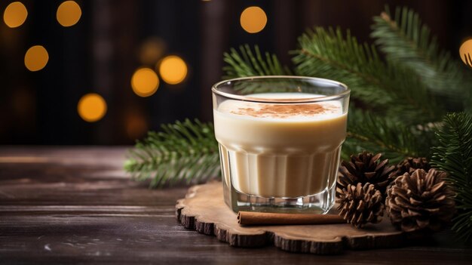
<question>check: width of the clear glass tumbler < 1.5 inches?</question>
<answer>No.</answer>
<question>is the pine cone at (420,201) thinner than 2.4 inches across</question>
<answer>Yes.</answer>
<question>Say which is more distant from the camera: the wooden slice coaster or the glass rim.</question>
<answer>The glass rim.</answer>
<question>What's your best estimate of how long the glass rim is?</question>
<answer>3.5 inches.</answer>
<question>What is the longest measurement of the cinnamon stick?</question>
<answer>2.5 inches.</answer>
